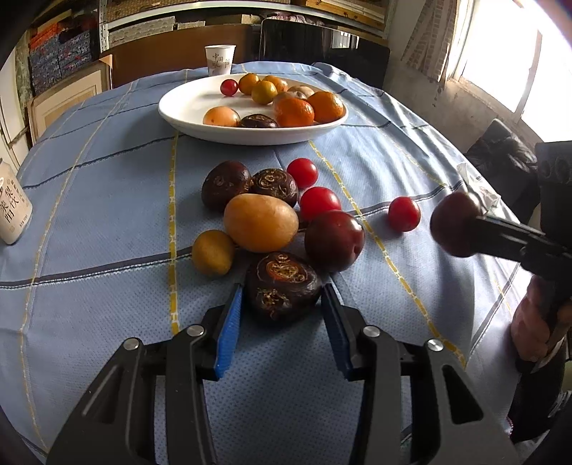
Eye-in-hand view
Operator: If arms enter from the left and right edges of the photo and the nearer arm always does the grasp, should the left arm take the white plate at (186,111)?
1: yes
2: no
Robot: 1: yes
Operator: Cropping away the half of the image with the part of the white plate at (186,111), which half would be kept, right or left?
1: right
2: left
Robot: 1: right
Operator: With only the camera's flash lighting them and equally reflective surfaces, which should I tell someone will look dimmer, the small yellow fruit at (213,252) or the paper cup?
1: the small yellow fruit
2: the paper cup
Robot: 2: the paper cup
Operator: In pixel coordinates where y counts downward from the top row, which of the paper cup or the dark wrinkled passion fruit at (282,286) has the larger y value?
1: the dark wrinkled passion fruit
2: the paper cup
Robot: 1: the dark wrinkled passion fruit
